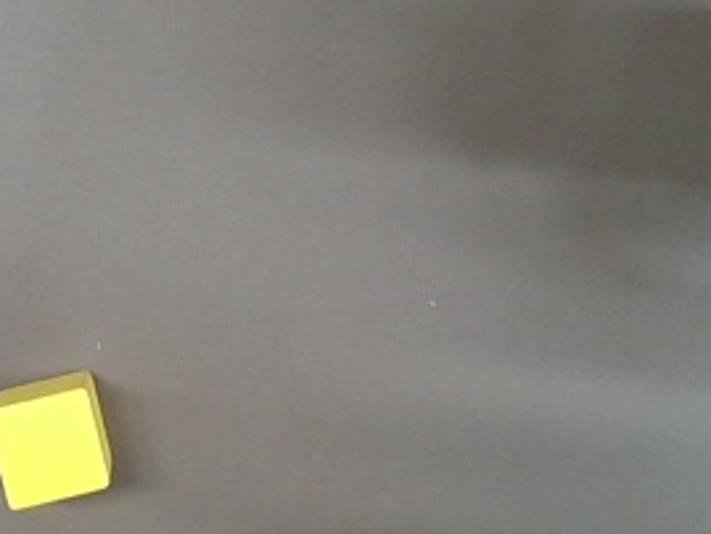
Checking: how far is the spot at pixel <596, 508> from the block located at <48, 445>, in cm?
around 28.9 centimeters
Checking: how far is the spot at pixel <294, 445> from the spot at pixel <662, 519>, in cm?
around 19.8 centimeters
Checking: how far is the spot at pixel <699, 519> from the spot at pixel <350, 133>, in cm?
around 27.5 centimeters
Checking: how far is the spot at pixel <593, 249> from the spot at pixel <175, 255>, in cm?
around 21.6 centimeters
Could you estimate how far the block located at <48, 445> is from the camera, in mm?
around 464 millimeters
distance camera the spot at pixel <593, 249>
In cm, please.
around 55.8 centimeters
